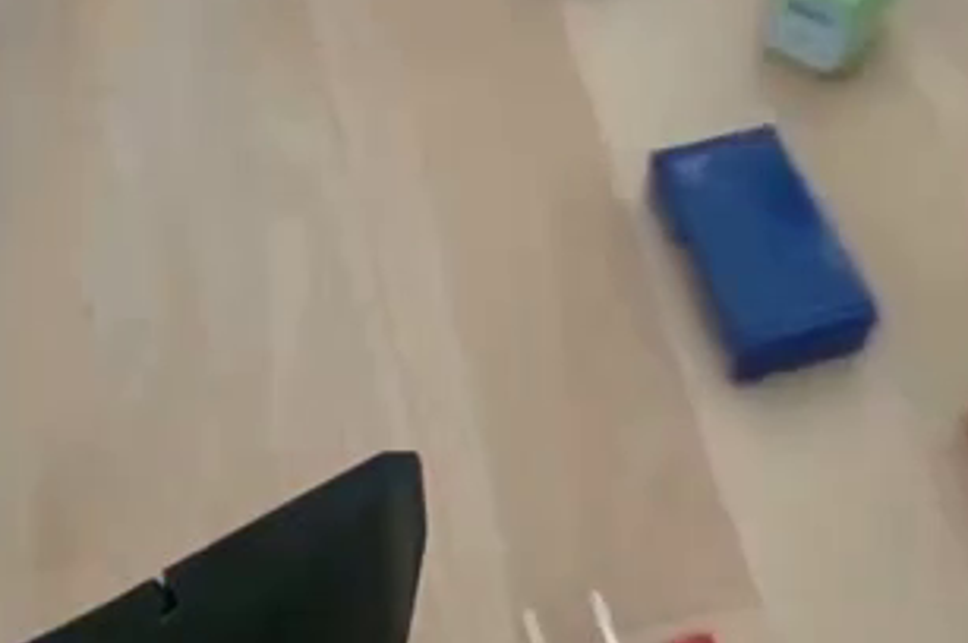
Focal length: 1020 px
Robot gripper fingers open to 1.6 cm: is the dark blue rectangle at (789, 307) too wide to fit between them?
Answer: yes
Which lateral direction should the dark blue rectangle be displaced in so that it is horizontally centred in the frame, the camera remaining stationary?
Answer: left
